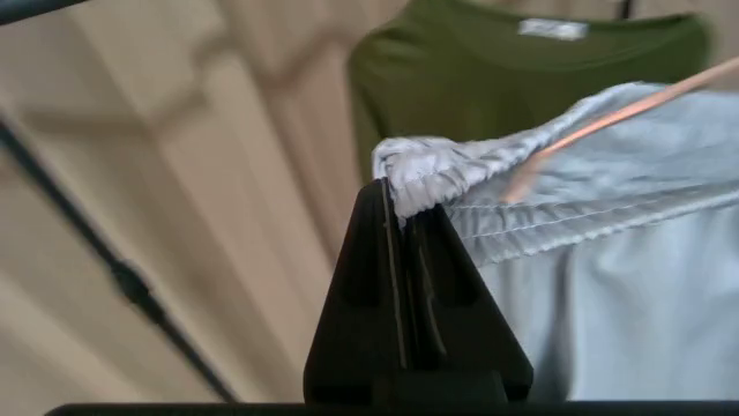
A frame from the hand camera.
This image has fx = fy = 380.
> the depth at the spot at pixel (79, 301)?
648 mm.
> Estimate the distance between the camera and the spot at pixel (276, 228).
630 mm.
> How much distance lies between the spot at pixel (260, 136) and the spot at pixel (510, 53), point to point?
341 mm.
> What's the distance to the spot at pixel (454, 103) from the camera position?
499 mm.
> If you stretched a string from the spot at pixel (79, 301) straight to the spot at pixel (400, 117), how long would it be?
628 mm.
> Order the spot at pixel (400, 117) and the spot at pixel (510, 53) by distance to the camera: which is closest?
The spot at pixel (510, 53).
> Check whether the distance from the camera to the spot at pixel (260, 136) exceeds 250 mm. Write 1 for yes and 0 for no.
1
